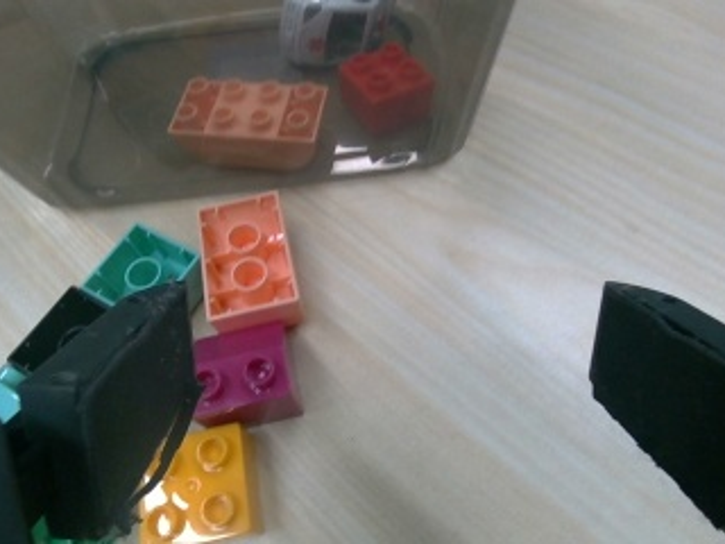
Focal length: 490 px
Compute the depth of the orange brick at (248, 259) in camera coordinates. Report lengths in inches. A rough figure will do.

The depth is 7 in.

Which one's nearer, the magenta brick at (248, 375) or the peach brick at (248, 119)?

Going with the magenta brick.

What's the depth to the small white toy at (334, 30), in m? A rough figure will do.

Looks like 0.22 m.

